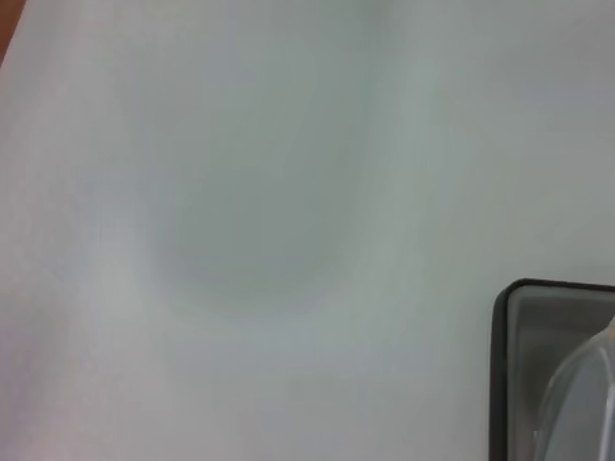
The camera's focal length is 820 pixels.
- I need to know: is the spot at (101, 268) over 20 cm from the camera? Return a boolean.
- True
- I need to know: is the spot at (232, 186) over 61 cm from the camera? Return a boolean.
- False
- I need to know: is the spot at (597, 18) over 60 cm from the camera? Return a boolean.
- False
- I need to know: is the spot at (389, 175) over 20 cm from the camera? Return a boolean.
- True
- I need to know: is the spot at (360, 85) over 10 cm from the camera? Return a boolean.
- True
